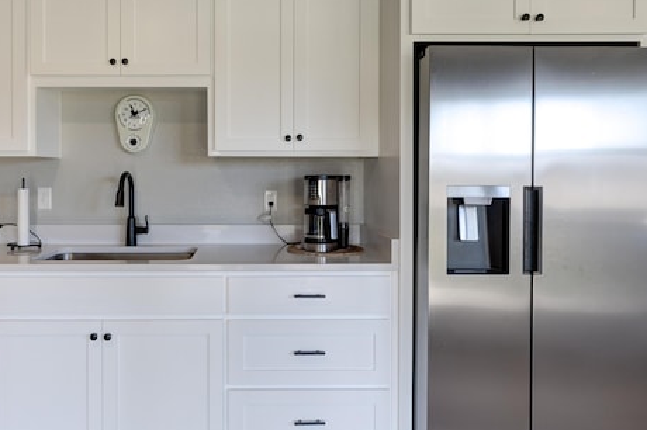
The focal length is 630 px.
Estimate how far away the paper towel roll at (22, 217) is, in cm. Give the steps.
Edge pixels: (23, 178), (23, 247)
Real size ≈ 33.4 cm
Size in the image = 247 - 178 = 69 px
Distance = focal length * real size / size in the image = 630 * 33.4 / 69 = 305.0 cm
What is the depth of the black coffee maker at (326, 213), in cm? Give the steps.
Edge pixels: (327, 174), (325, 251)
Real size ≈ 36.5 cm
Size in the image = sqrt((327 - 325)^2 + (251 - 174)^2) = 77 px
Distance = focal length * real size / size in the image = 630 * 36.5 / 77 = 298.6 cm
